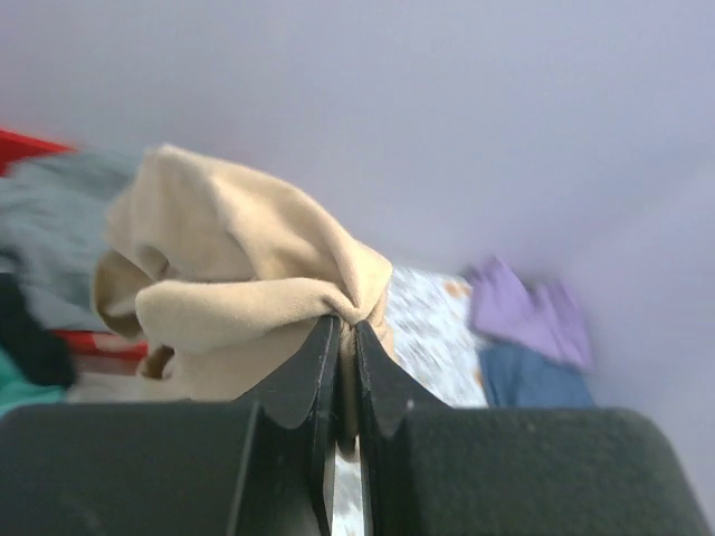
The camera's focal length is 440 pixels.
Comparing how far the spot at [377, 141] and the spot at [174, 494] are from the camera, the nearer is the spot at [174, 494].
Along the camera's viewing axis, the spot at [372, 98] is 61 cm out.
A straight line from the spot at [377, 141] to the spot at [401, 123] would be 5 cm long.
